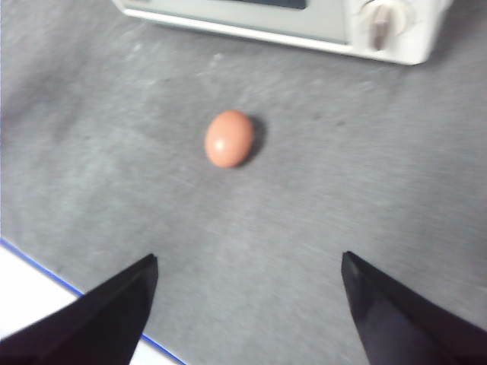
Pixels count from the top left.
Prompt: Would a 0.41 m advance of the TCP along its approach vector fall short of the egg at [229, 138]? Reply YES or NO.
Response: NO.

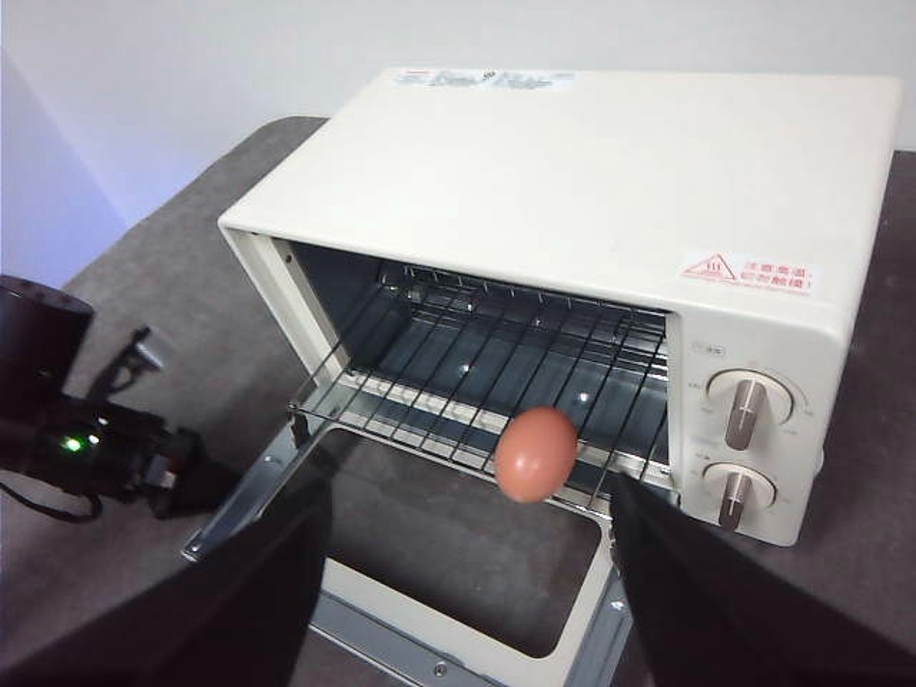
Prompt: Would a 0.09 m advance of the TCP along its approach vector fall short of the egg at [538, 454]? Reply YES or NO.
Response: YES.

